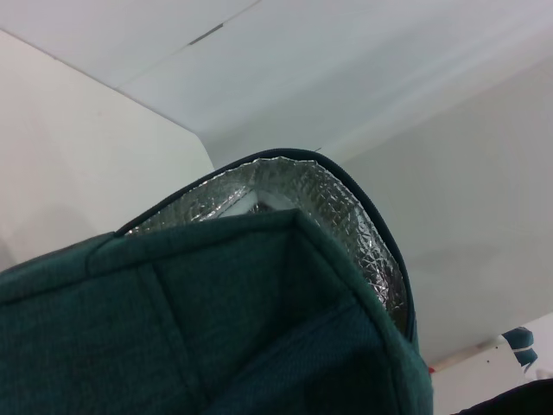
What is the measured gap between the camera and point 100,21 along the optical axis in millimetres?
466

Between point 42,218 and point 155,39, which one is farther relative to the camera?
point 155,39

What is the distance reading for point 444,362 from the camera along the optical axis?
1458mm

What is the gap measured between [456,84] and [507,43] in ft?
0.505

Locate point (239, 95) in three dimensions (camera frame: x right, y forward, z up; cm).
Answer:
(-4.4, 74.5, 16.2)

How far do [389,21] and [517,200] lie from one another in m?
0.859

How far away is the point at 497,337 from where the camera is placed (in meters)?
1.441

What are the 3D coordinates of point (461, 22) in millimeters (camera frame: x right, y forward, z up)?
(300, 836, 294)

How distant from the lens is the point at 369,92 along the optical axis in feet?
3.198

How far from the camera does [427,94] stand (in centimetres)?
115.7

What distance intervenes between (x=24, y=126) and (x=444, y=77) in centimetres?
90.3

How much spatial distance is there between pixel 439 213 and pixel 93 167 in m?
1.134

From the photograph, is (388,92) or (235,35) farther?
(388,92)

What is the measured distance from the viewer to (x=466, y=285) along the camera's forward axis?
1.431 meters

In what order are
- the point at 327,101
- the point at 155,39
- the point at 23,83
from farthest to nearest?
the point at 327,101 > the point at 155,39 > the point at 23,83

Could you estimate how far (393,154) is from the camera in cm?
141.2

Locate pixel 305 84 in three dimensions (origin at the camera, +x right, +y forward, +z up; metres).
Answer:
(0.053, 0.809, 0.193)

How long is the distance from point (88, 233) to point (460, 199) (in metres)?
1.196

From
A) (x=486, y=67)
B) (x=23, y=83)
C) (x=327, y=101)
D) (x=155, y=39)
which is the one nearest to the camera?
(x=23, y=83)

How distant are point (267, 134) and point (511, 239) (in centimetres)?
81.2

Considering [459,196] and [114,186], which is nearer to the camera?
[114,186]

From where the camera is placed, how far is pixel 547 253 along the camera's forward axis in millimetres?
1392

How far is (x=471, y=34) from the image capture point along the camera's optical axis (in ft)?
2.975
